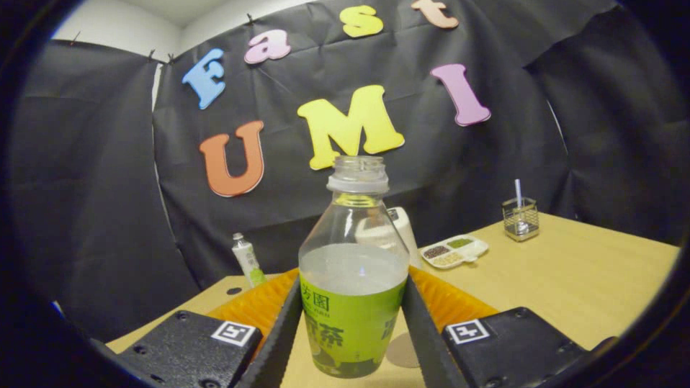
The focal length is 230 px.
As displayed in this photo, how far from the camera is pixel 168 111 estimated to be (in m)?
0.84

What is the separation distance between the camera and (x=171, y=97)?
843mm

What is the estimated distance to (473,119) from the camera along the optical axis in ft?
2.39

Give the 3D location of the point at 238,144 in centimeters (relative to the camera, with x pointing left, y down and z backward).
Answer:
(43.6, -22.2, -85.0)

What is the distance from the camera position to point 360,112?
0.80 m

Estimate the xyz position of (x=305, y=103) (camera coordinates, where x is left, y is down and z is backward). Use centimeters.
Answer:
(16.0, -40.2, -83.3)

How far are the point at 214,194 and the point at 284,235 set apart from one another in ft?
1.16

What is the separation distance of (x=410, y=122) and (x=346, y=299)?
2.601 ft

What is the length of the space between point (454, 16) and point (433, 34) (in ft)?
0.79

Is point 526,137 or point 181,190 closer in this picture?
point 526,137

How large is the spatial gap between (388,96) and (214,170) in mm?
772

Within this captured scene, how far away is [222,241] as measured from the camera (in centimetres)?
83.2

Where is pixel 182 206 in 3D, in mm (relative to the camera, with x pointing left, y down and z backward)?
(696, 76, -814)

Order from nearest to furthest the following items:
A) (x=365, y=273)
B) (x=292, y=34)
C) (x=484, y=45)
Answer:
1. (x=365, y=273)
2. (x=484, y=45)
3. (x=292, y=34)

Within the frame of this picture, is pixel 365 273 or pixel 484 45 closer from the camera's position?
pixel 365 273

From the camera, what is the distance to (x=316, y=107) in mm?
826

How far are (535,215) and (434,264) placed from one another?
31.1cm

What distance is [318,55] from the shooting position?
2.688 ft

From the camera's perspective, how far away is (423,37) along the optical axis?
745 millimetres

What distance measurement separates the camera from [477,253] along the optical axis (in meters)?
0.48

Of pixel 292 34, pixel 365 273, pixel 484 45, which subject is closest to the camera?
pixel 365 273

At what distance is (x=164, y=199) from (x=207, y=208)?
25.0cm

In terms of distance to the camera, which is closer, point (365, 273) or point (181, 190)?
point (365, 273)
